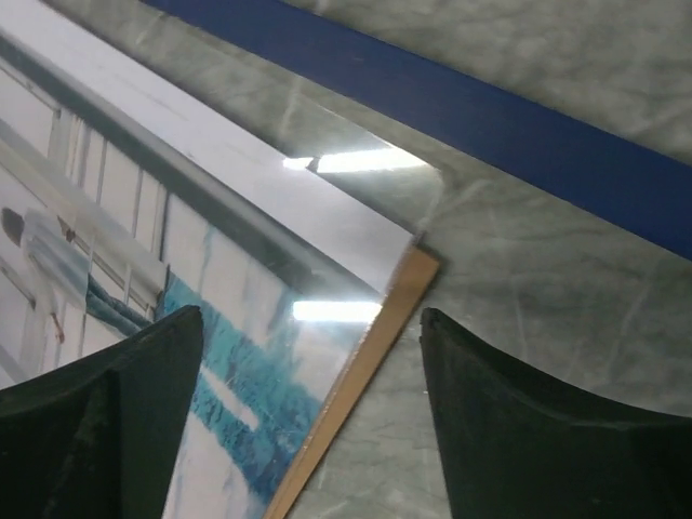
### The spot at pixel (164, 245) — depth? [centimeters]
About 23.6 centimeters from the camera.

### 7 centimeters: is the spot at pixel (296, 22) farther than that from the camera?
yes

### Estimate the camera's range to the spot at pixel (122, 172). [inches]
Looks like 9.5 inches.

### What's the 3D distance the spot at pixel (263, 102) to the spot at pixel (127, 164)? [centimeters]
Just about 9.3 centimeters.

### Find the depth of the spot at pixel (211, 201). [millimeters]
Its depth is about 213 millimeters.

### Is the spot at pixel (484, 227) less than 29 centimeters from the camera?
yes

